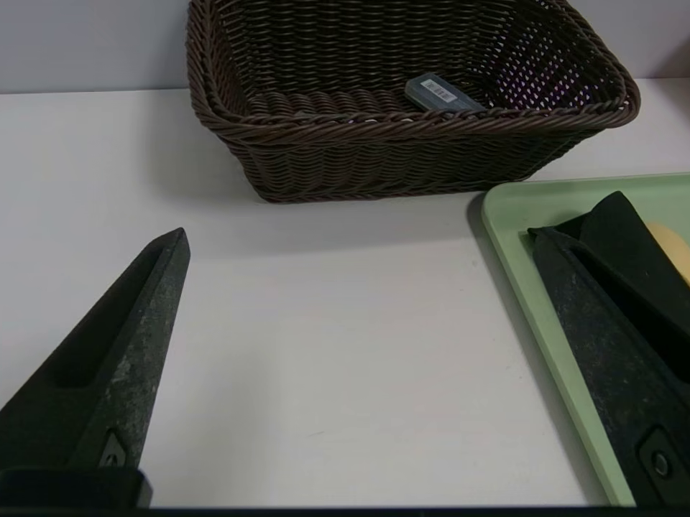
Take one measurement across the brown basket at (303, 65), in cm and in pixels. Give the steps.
Real span ~ 28.7 cm
Edges: (192, 100), (639, 100)
Span in the image = 639 - 192 = 447 px
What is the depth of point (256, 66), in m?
0.41
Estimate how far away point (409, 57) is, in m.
0.43
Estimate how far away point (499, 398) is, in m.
0.28
